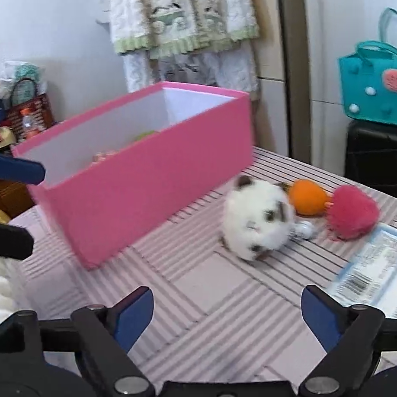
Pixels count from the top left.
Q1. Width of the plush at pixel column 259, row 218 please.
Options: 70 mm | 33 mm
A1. 70 mm

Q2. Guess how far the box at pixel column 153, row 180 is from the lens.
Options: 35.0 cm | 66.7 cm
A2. 35.0 cm

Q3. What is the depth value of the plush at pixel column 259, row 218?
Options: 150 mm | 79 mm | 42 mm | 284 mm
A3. 284 mm

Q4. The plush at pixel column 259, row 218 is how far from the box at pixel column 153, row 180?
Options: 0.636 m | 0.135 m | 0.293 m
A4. 0.135 m

